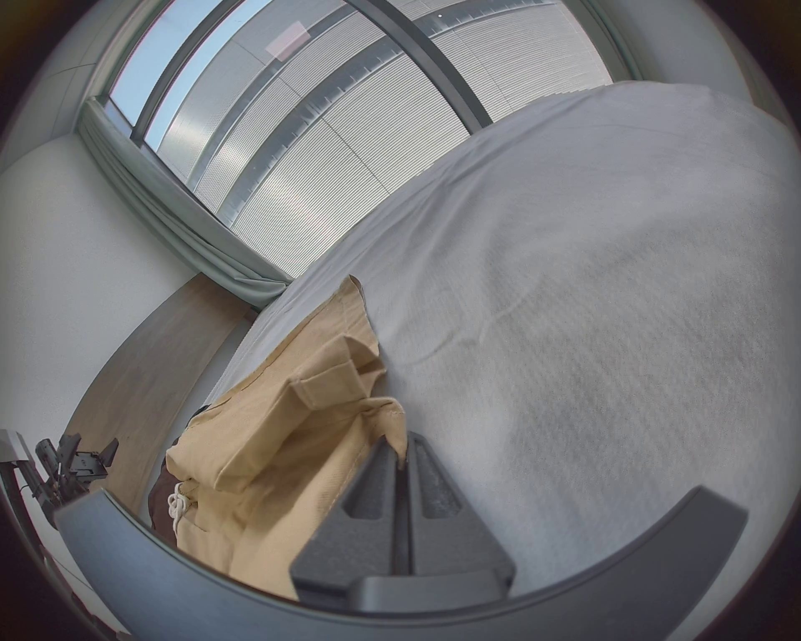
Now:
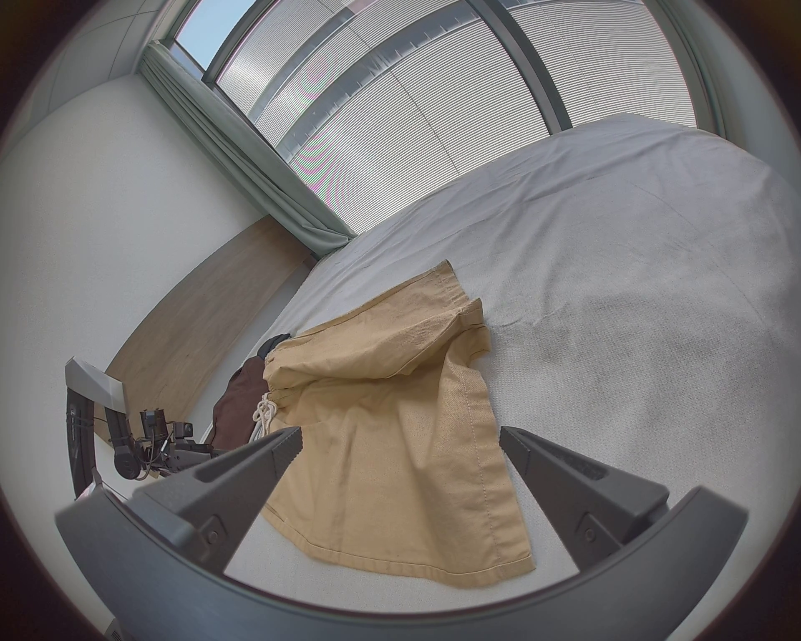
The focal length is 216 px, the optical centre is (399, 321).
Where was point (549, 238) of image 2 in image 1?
[482, 204]
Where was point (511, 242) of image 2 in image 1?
[431, 228]
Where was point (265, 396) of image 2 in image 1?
[177, 487]
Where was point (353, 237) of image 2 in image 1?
[290, 282]
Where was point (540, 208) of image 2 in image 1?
[465, 183]
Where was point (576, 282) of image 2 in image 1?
[546, 237]
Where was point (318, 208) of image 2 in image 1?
[249, 257]
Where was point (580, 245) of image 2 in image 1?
[530, 192]
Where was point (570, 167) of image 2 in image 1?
[495, 143]
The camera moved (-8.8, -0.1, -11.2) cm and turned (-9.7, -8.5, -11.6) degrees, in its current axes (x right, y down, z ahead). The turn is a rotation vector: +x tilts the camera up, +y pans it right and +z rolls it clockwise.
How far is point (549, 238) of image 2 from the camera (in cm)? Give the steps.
Same point in image 1: (482, 204)
Lens distortion: too large to triangulate
Depth ≈ 26.1 cm
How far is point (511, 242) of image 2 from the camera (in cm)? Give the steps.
Same point in image 1: (431, 228)
Lens distortion: too large to triangulate
Depth ≈ 30.9 cm
